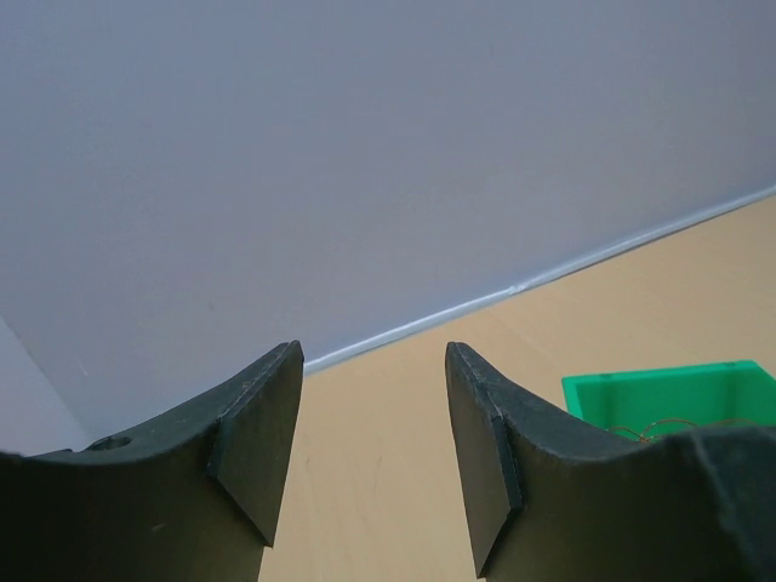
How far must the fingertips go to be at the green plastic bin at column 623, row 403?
310 millimeters
